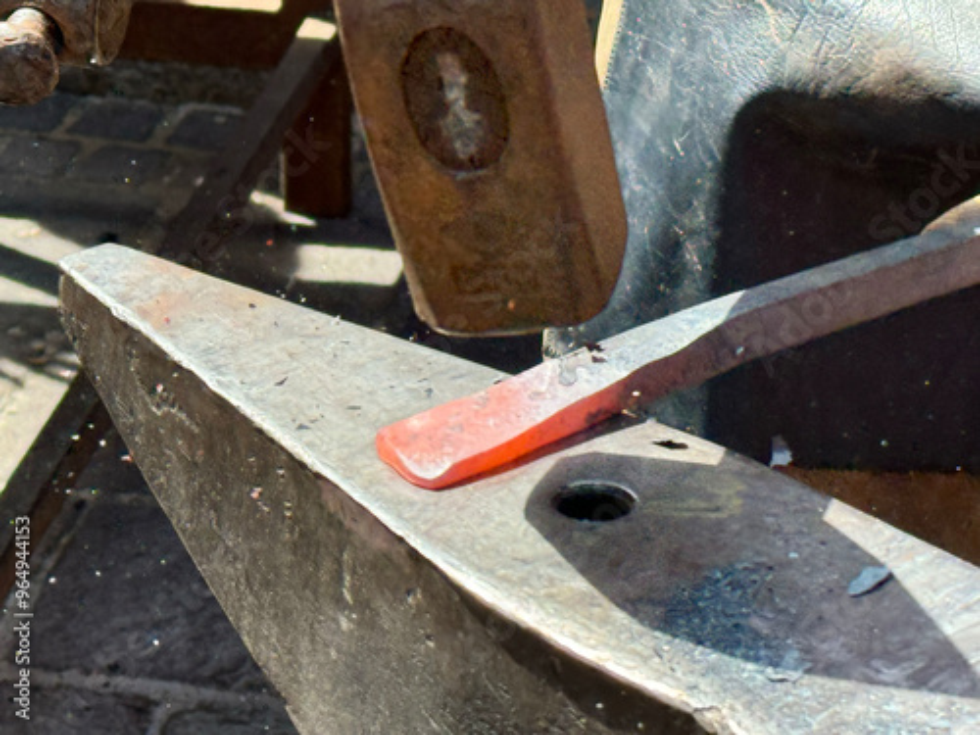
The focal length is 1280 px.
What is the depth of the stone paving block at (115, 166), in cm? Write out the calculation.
Edge pixels: (73, 167), (166, 171)
Actual size ≈ 27.6 cm
Size in pixels = √((166 − 73)² + (171 − 167)²) = 93 px
Distance = focal length × actual size ÷ size in pixels = 1280 × 27.6 ÷ 93 = 379.9 cm
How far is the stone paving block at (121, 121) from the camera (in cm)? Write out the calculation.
Edge pixels: (67, 130), (164, 113)
Actual size ≈ 31.0 cm
Size in pixels = √((164 − 67)² + (130 − 113)²) = 98 px
Distance = focal length × actual size ÷ size in pixels = 1280 × 31.0 ÷ 98 = 404.9 cm
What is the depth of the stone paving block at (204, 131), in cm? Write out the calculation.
Edge pixels: (165, 142), (241, 114)
Actual size ≈ 25.4 cm
Size in pixels = √((241 − 165)² + (142 − 114)²) = 81 px
Distance = focal length × actual size ÷ size in pixels = 1280 × 25.4 ÷ 81 = 401.4 cm
